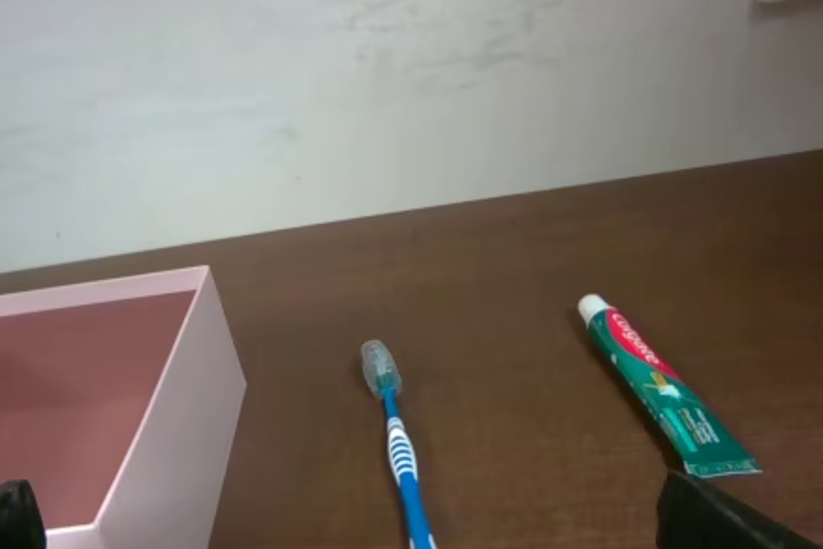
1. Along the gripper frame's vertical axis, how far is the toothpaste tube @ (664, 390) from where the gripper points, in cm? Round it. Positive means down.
+11
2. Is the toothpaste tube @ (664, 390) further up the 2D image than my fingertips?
yes
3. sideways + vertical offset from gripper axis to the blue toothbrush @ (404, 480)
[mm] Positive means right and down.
+34, +139
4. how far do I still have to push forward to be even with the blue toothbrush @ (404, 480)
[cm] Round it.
16
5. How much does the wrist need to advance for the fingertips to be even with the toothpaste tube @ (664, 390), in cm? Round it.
19
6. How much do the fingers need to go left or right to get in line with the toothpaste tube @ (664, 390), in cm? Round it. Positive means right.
+17
